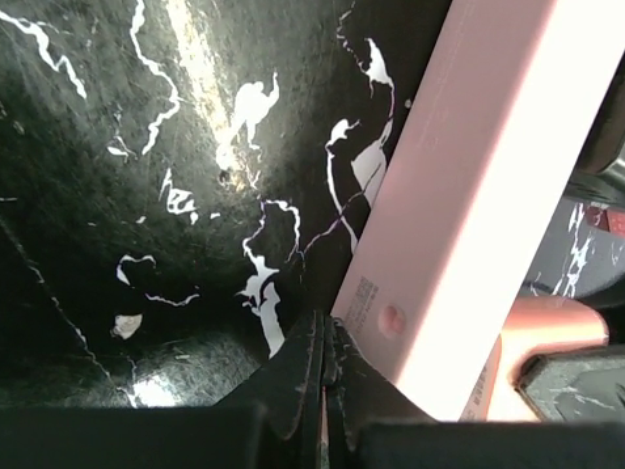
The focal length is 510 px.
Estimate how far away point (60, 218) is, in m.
0.094
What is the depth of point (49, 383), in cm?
10.5
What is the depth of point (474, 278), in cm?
12.8
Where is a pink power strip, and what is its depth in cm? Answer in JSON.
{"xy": [543, 17], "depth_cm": 11.2}
